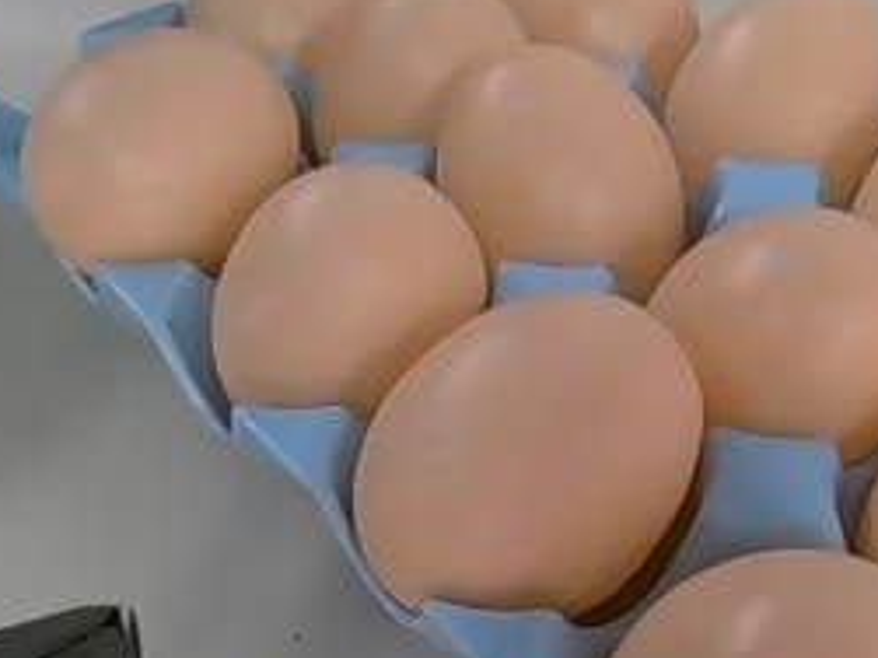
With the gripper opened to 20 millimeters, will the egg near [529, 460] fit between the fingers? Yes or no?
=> no
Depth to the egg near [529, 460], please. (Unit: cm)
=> 17.6
